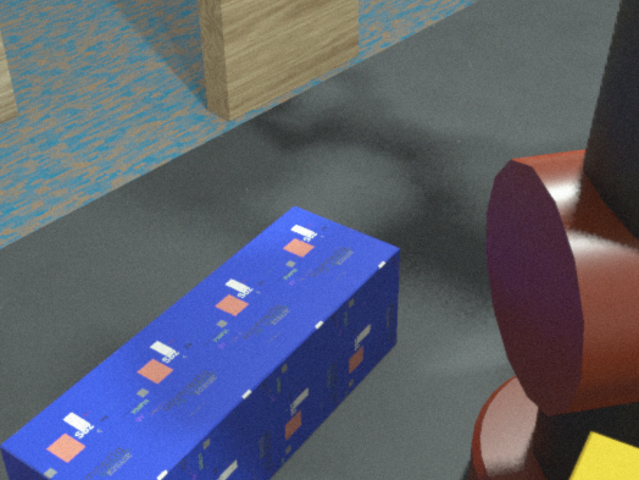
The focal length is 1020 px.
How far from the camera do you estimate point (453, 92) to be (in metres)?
0.867

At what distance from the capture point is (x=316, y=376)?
54.6cm

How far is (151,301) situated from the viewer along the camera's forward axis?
658 millimetres

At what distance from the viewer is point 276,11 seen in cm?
234.5

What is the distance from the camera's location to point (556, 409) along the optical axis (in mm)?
419

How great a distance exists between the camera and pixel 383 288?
579mm

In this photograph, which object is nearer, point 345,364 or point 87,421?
point 87,421

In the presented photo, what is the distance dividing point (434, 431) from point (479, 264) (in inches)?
5.98

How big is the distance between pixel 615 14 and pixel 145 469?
2.330ft

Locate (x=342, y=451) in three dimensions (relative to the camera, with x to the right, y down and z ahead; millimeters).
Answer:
(12, 114, 557)

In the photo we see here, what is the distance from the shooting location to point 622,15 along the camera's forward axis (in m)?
0.354

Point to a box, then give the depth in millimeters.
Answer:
[215,385], 495 millimeters

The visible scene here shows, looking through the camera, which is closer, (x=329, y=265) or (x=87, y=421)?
(x=87, y=421)

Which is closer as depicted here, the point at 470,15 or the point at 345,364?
the point at 345,364

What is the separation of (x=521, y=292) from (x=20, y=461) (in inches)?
9.27

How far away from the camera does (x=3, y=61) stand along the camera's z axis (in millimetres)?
2339

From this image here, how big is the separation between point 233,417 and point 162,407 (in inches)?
1.33

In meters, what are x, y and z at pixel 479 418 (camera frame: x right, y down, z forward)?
(0.082, 0.091, 0.531)
